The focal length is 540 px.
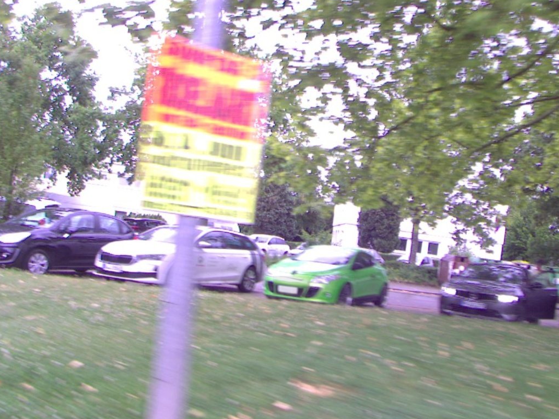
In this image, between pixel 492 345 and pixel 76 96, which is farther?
pixel 76 96

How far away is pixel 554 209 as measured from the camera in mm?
27761

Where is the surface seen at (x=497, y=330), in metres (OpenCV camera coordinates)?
(3.30, 1.76, 7.82)

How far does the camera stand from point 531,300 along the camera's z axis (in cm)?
1171

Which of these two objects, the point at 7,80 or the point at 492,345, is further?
the point at 7,80

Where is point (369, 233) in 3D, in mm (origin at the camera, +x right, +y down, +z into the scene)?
(7399, 1886, 43739)

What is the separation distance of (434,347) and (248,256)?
8044mm

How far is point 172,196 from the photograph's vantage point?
2868 mm

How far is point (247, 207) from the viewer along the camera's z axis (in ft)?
9.94

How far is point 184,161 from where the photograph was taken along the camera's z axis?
288cm

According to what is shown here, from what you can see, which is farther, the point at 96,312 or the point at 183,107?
the point at 96,312

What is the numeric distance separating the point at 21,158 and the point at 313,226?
40.7 meters

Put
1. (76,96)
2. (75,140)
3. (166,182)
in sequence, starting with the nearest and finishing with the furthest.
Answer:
(166,182)
(75,140)
(76,96)

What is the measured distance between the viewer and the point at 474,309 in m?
10.9

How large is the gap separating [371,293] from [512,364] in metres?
7.53

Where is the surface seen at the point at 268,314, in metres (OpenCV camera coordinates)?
(-0.14, 1.38, 7.33)

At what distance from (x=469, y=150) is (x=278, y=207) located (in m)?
35.7

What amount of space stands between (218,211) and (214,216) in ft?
0.12

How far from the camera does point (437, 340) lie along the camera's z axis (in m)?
6.07

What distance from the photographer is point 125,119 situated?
2310cm

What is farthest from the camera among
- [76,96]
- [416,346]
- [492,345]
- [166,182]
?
[76,96]

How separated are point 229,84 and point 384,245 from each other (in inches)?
1599

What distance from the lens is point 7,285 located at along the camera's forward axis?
8.15 m
